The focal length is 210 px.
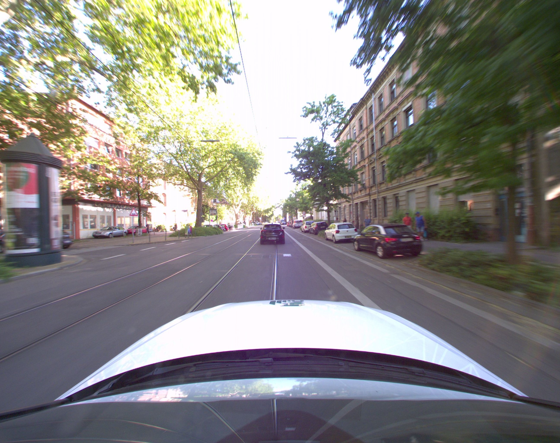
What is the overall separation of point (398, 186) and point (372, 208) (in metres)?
5.25

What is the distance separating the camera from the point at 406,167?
21.2 ft

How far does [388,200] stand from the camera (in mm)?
20109

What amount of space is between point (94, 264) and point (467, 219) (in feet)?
57.6

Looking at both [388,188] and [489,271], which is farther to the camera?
[388,188]

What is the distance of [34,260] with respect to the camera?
26.6 feet

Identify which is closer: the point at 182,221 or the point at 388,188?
the point at 388,188

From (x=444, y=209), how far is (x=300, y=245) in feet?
29.5

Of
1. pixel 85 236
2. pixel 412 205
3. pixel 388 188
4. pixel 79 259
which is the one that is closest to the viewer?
pixel 79 259

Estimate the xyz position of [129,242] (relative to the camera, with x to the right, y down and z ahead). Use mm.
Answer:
(-13947, 1961, 18953)

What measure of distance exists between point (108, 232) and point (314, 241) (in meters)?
25.0

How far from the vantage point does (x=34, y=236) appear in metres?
8.18

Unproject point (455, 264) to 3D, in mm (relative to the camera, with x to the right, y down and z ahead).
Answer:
(4852, 1229, 5918)

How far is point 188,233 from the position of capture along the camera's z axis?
2170cm

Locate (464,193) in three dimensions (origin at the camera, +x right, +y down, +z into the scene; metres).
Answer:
(4.91, -0.72, 5.70)

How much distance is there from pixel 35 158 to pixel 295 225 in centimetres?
3801

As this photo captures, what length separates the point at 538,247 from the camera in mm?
8375

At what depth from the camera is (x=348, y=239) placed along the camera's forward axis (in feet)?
48.0

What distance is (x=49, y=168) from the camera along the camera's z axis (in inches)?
337

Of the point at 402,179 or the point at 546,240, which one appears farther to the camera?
the point at 402,179

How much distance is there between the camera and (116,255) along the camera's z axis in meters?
11.4

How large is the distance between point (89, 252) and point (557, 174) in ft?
78.1

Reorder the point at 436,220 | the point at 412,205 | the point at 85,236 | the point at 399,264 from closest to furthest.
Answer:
the point at 399,264, the point at 436,220, the point at 412,205, the point at 85,236
